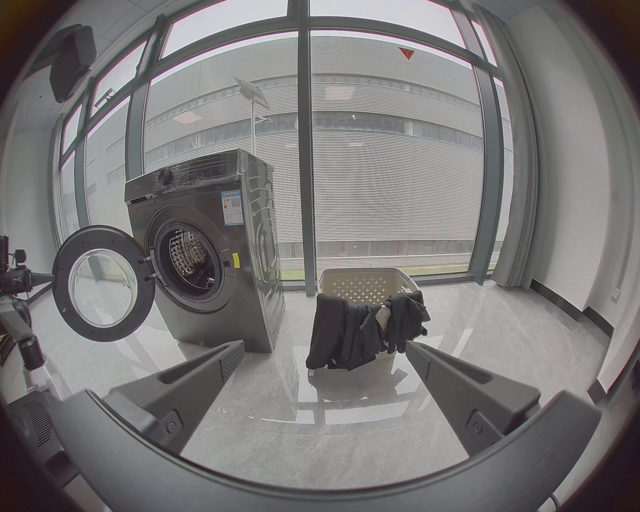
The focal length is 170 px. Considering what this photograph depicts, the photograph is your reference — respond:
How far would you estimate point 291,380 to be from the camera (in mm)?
610

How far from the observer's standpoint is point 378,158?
1.045 metres

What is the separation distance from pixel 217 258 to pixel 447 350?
110.3 centimetres

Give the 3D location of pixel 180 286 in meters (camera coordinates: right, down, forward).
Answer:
(-0.621, 0.139, 0.636)

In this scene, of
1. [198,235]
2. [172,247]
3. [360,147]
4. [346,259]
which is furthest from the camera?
[346,259]

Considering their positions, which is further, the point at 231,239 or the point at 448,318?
the point at 448,318

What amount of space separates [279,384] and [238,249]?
552 mm

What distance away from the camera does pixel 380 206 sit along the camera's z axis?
115.8 cm

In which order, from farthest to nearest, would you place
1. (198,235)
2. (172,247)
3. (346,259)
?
(346,259)
(172,247)
(198,235)

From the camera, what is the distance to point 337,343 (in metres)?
0.585

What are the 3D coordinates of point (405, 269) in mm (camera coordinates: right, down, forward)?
(697, 113, 1330)

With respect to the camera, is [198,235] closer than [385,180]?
Yes

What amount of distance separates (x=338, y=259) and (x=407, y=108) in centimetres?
121.8

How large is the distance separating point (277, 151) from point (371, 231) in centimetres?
85.0

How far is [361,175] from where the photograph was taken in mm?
1086

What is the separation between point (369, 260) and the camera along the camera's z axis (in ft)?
4.261

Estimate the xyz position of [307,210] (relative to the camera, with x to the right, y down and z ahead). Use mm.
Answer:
(-76, -271, 1014)

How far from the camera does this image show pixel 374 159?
1046mm

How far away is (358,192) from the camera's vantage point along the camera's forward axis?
1.127 metres

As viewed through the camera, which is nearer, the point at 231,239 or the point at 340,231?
the point at 231,239

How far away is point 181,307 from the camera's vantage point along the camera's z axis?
2.100ft

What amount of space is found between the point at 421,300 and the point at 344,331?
0.300m

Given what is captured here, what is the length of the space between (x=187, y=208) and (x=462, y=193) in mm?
1749
